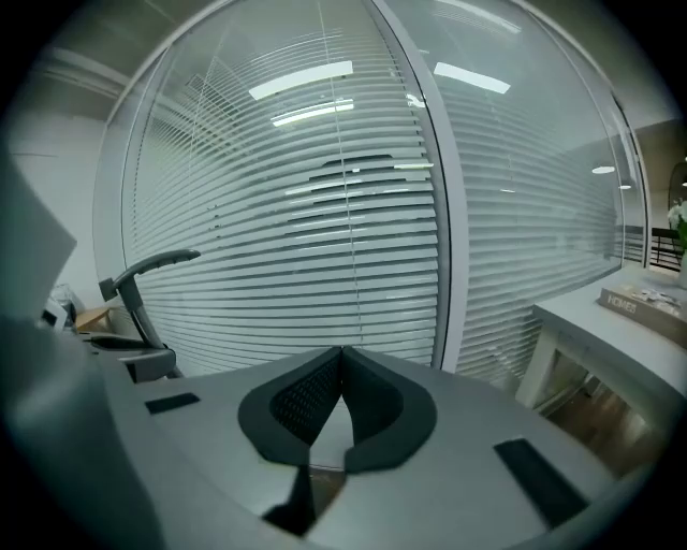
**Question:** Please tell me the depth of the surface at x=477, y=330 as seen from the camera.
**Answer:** Approx. 25.6cm

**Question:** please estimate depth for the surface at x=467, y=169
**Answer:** Approx. 20.9cm

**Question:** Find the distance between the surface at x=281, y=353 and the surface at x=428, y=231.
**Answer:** Approx. 38.2cm

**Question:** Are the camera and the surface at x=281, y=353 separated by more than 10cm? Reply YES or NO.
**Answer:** YES

